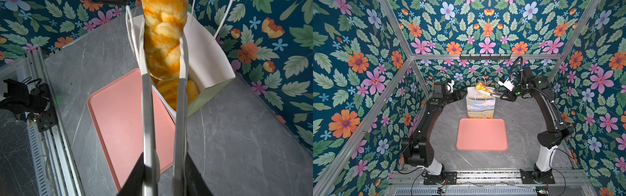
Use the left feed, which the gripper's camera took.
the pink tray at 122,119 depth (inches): 17.2
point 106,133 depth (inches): 16.7
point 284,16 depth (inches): 11.0
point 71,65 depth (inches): 20.8
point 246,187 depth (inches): 14.0
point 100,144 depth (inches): 16.5
